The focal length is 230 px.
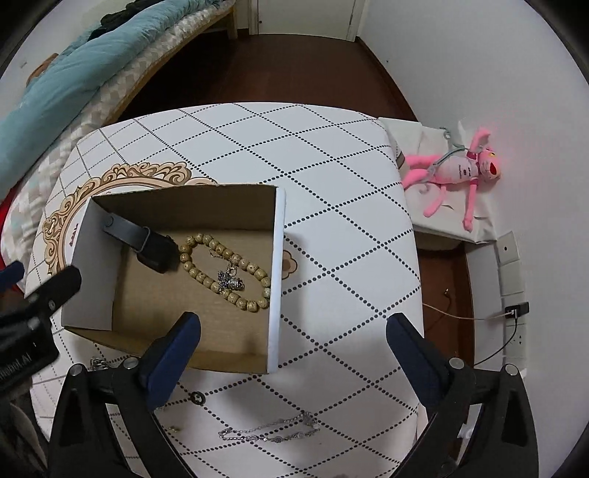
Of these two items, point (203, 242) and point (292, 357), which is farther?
point (203, 242)

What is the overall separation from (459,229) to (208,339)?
0.656 m

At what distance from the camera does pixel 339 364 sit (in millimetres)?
179

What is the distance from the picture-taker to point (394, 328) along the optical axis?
9.4 centimetres

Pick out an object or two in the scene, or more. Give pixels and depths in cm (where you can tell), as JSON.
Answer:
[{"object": "open cardboard box", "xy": [278, 257], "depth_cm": 13.3}, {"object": "thin silver chain", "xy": [269, 430]}, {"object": "wooden bead bracelet", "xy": [225, 272]}, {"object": "pink plush toy", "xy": [457, 169], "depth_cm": 50.4}, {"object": "black watch", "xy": [147, 243], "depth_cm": 15.9}, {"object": "table", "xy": [331, 184], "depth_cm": 23.8}]

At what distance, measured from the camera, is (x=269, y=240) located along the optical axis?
0.209 m

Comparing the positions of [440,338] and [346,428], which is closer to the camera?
[346,428]

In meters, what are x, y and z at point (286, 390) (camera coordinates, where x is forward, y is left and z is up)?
(0.169, 0.005, -0.121)

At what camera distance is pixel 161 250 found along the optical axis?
173 millimetres

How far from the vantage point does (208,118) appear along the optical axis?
0.265 metres

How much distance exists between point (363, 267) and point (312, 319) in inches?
2.71

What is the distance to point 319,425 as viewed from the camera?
0.158m

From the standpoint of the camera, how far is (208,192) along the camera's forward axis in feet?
0.504

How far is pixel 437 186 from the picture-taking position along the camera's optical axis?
0.587 meters

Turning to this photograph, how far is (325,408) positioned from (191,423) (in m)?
0.126

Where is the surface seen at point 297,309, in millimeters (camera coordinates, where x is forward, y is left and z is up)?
(194, -5, -52)

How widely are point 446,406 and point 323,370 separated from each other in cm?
14.7

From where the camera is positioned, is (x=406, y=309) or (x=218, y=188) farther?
(x=406, y=309)
